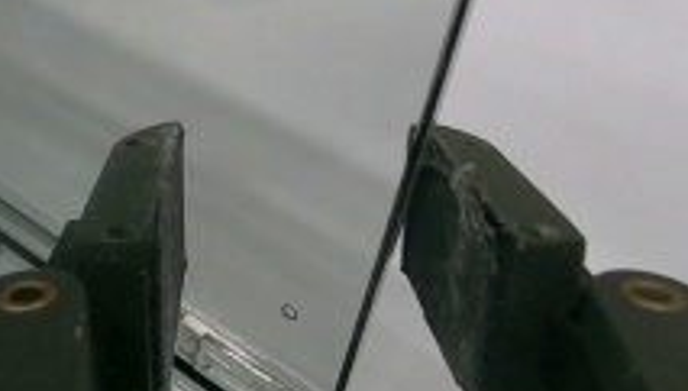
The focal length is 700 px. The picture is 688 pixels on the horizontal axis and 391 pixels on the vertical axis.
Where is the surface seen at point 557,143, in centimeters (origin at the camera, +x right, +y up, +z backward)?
(5.4, 1.4, -18.9)

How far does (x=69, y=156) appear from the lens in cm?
22.2

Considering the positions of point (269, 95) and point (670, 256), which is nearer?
point (670, 256)

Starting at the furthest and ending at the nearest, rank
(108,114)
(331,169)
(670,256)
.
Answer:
(108,114)
(331,169)
(670,256)

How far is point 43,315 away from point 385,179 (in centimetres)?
13.6

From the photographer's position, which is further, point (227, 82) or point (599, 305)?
point (227, 82)

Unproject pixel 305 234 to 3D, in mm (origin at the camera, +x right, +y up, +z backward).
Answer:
(-11, -10, -193)

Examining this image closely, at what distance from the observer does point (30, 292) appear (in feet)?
0.226

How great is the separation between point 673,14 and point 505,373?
148mm

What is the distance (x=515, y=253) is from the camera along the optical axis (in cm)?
7.6

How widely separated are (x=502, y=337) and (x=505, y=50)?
0.441ft

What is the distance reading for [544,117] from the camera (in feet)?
0.628

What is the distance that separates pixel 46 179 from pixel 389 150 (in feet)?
0.376

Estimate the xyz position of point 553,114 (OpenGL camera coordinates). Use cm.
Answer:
(5.4, 2.1, -19.2)

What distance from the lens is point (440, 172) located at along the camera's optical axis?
0.096 meters

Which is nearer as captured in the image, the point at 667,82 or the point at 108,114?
the point at 667,82

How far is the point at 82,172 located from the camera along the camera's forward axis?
0.719ft

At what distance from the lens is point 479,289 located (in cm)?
8.3

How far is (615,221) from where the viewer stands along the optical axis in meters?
0.181

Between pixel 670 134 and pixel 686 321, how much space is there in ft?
0.411

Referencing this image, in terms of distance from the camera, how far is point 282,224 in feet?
0.639

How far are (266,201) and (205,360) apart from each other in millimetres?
64

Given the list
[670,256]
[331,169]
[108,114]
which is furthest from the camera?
[108,114]
